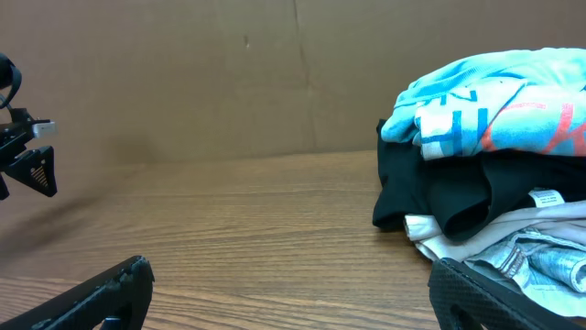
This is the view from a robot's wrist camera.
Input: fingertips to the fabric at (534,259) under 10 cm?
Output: Nope.
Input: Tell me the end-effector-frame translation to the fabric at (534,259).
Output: Right: 23.2 cm, down: 12.9 cm, forward: 14.7 cm.
